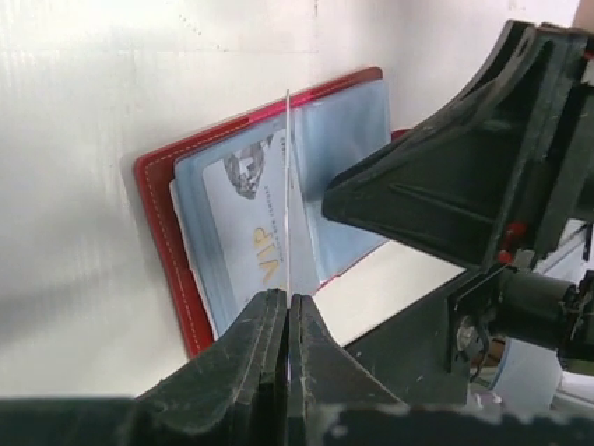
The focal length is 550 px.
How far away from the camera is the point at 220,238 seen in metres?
0.229

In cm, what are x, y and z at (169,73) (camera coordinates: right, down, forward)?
(-4.8, -5.6, 20.8)

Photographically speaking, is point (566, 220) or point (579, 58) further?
point (566, 220)

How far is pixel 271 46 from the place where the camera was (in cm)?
24.5

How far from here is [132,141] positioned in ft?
0.660

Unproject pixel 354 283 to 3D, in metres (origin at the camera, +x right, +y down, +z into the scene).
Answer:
(0.034, 0.036, 0.328)

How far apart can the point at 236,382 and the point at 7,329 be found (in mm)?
128

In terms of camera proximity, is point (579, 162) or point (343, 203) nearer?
point (579, 162)

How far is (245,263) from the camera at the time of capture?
242 mm

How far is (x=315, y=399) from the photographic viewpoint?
3.00 inches

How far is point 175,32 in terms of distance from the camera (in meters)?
0.207

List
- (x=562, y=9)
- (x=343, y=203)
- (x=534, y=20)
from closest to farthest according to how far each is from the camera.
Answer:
(x=343, y=203), (x=534, y=20), (x=562, y=9)

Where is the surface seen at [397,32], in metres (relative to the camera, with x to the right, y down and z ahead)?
(0.058, -0.109, 0.317)

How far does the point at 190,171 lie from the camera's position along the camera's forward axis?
213 millimetres

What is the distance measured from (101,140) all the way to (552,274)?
58.6cm

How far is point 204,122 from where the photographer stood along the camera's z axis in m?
0.224

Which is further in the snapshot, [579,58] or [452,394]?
[452,394]

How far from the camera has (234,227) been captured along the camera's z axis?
234 mm

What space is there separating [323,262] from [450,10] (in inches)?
7.57

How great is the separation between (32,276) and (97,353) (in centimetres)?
4.1

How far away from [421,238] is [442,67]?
160mm

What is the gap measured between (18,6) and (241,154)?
9.6cm

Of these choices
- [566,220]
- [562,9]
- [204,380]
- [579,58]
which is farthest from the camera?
[562,9]
